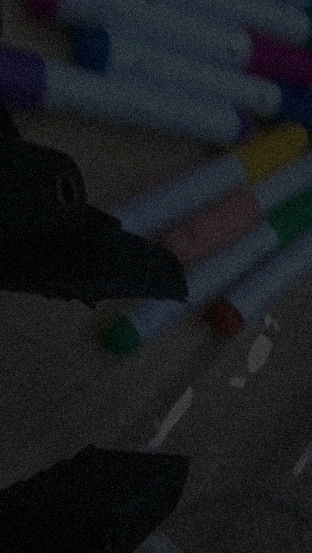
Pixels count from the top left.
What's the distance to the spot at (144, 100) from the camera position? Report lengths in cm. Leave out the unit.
18.0
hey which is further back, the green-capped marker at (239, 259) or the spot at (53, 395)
green-capped marker at (239, 259)
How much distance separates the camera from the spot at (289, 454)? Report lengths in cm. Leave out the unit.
22.8
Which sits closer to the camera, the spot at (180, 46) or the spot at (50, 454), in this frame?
spot at (50, 454)
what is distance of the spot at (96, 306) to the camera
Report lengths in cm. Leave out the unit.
17.7
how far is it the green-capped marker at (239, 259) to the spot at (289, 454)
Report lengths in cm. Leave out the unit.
10.8
